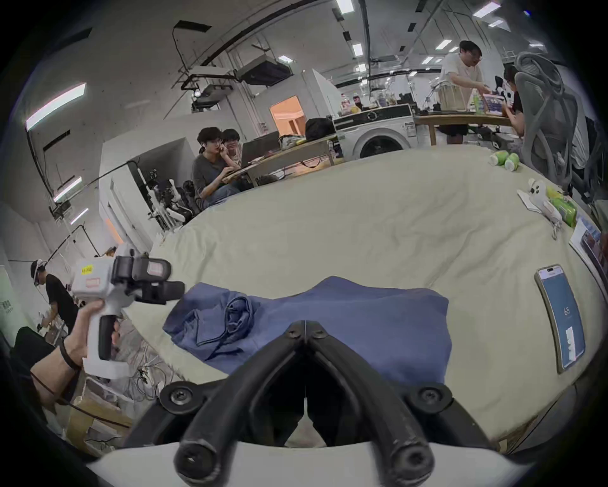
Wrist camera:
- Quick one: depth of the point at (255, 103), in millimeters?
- The camera is 4947 mm from the point at (255, 103).
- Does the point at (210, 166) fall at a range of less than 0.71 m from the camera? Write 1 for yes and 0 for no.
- 0
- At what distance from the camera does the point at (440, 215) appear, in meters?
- It's about 0.278 m away.
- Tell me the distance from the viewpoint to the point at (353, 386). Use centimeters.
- The camera is 5.7 cm from the point at (353, 386).
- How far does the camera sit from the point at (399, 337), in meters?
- 0.132 m, roughly.
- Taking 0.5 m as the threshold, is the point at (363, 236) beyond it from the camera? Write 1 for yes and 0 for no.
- 0
